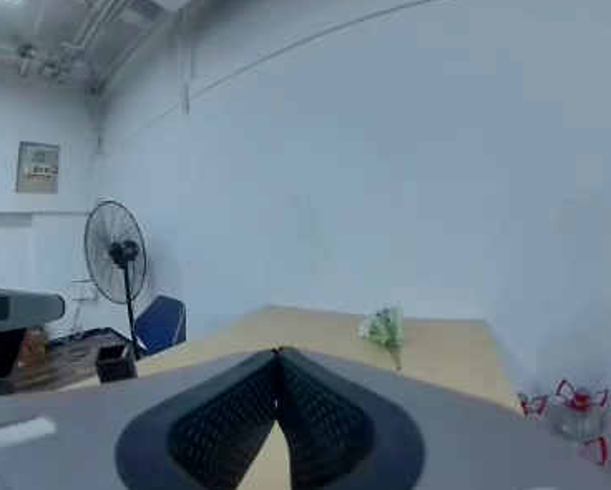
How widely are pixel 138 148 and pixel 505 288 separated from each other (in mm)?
2702

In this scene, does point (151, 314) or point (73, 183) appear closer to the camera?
point (151, 314)

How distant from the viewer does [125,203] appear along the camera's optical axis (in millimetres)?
2042

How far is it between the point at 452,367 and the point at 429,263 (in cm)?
45.1

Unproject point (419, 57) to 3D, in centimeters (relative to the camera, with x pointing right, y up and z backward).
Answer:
(51.6, 79.8, -89.3)

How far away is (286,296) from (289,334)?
1.156 ft

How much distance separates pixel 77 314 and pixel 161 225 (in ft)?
6.296

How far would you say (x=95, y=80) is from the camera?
2.097 meters

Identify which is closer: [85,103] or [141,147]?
[141,147]

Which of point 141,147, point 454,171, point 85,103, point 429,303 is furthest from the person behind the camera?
point 85,103

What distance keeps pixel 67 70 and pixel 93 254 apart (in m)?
2.341

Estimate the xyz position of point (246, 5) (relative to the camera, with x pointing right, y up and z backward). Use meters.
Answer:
(-0.356, 1.625, -1.256)

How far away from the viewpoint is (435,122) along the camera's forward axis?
90.6 cm

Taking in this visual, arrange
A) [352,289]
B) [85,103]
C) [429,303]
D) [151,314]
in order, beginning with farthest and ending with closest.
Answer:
[85,103] → [151,314] → [352,289] → [429,303]

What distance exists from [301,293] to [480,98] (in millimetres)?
1165

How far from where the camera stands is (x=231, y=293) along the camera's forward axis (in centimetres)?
145.6

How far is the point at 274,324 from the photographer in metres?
1.045

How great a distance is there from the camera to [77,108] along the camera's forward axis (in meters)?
2.045

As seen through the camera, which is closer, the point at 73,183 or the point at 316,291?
the point at 316,291

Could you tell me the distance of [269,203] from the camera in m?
1.285

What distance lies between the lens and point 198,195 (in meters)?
1.533

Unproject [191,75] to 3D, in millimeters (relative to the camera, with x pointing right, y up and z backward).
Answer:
(-825, 1266, -1517)

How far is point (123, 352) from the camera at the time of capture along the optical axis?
0.520 metres
